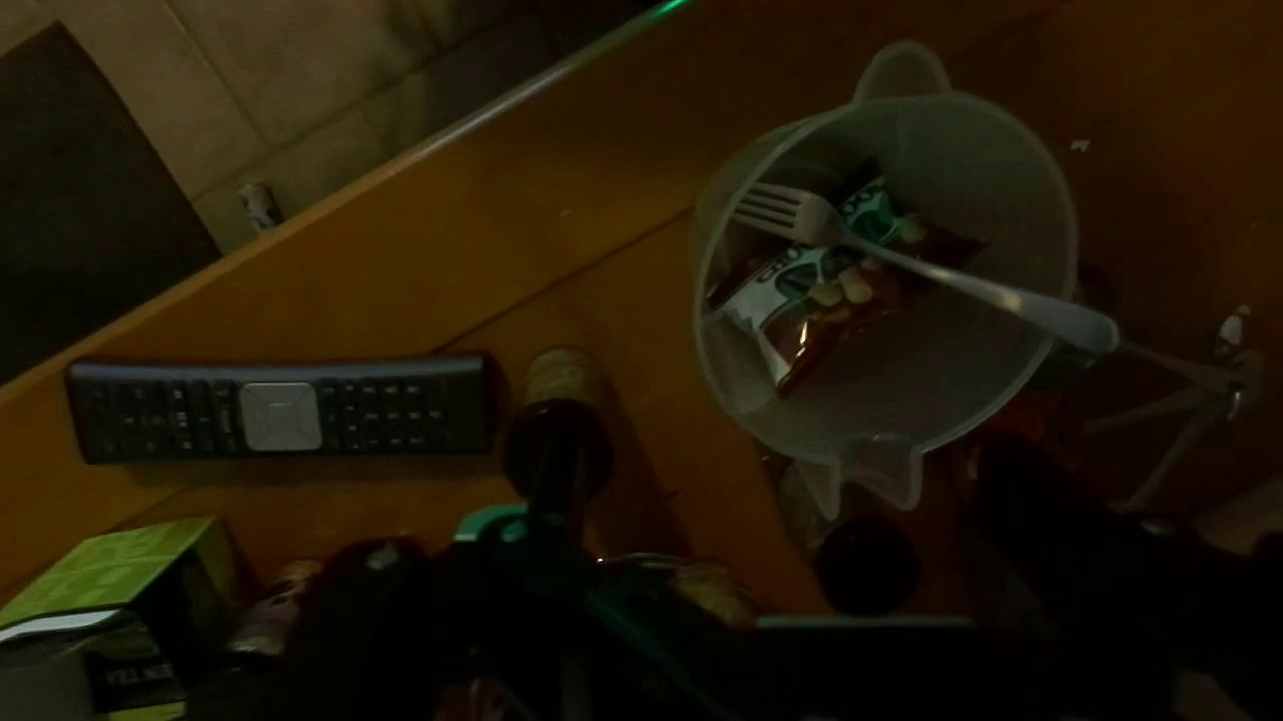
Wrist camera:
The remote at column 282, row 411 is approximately 0.043 m in width.
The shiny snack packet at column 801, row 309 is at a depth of 0.322 m.
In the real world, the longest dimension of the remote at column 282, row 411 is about 0.192 m.
